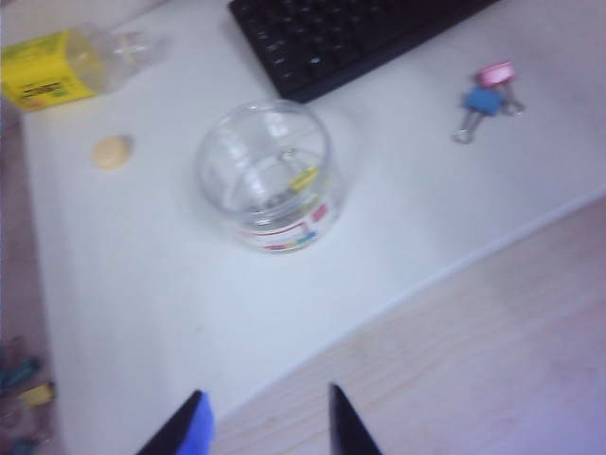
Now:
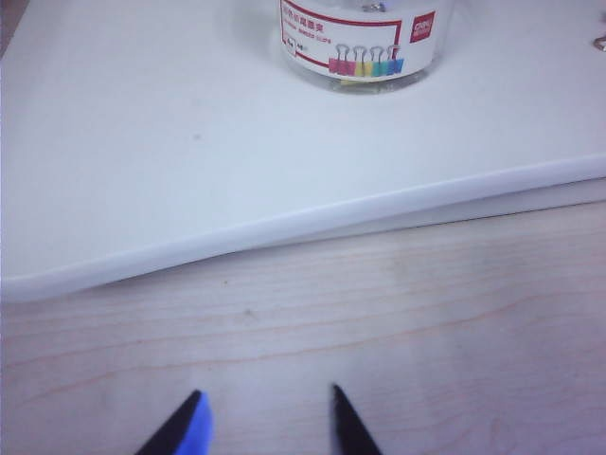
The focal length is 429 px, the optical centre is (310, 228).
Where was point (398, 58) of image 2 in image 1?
[311, 231]
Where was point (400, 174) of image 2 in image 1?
[335, 320]
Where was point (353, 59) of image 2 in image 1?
[282, 243]
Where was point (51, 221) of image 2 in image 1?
[138, 425]
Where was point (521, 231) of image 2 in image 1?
[435, 297]
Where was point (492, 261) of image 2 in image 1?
[419, 328]
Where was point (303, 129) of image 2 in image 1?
[265, 297]
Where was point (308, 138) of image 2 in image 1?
[271, 305]
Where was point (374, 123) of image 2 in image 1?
[310, 277]
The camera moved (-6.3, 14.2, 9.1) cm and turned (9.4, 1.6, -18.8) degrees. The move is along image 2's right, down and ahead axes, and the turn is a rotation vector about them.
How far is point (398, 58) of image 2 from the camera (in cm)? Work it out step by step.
Same point in image 1: (311, 231)
Lens distortion: small
Corrected for the turn = (311, 231) rotated by (-9.4, -1.6, 18.8) degrees = (287, 299)
Disparity in y = 299 − 58 = 241 px
Pixels from centre = 299 − 228 = 71 px
Depth = (focal length × move down − pixels from centre × move ahead) ÷ disparity = (429 × 14.2 − 71 × 9.1) ÷ 241 = (6091.8 − 646.1) ÷ 241 = 5445.7 ÷ 241 = 22.6 cm
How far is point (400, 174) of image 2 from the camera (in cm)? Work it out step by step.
Same point in image 1: (335, 320)
Lens distortion: small
Corrected for the turn = (335, 320) rotated by (-9.4, -1.6, 18.8) degrees = (280, 397)
Disparity in y = 397 − 174 = 223 px
Pixels from centre = 397 − 228 = 169 px
Depth = (focal length × move down − pixels from centre × move ahead) ÷ disparity = (429 × 14.2 − 169 × 9.1) ÷ 223 = (6091.8 − 1537.9) ÷ 223 = 4553.9 ÷ 223 = 20.4 cm
